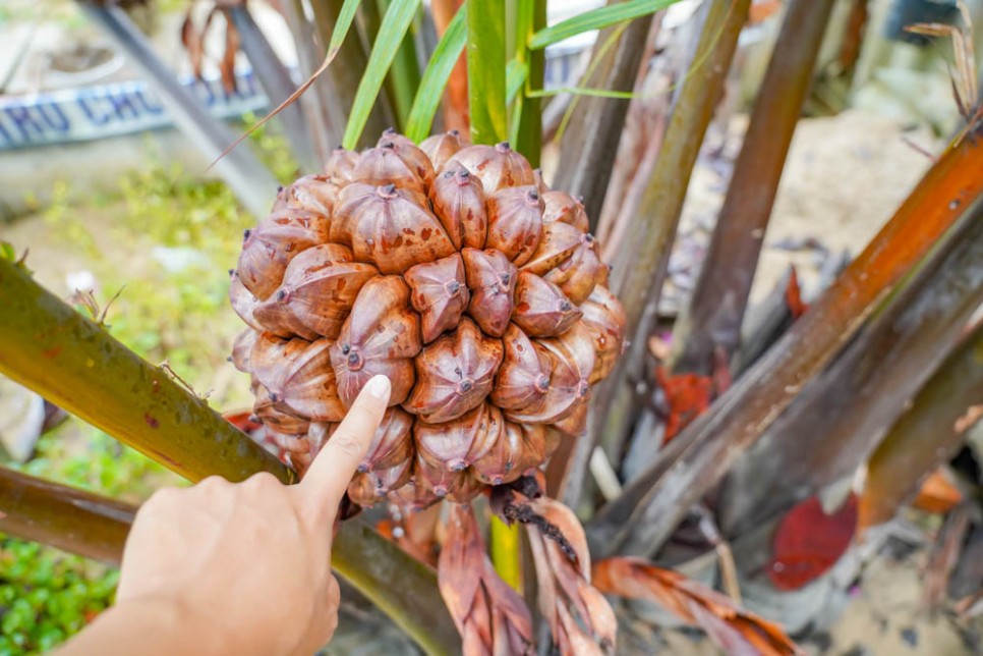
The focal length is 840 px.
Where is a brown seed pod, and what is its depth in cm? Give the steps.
Position in the image: (431, 292)
Opposite edges: (230, 286), (621, 344)
Span in the image = sqrt((621 - 230)**2 + (344 - 286)**2) = 395 px
Actual span ~ 24.0 cm
Distance from the camera = focal length * actual span / span in the image = 840 * 24.0 / 395 = 51.0 cm
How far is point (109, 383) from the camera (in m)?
0.427
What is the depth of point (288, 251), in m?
0.508
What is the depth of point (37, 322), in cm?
39.6
